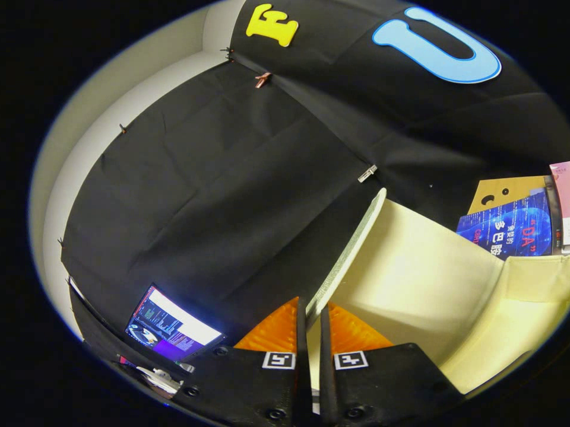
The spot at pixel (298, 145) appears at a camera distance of 76 centimeters.
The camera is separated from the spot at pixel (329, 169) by 76 centimeters.
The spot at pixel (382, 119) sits 60 centimeters from the camera.
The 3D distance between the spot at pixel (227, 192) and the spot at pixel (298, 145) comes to 36 centimeters.
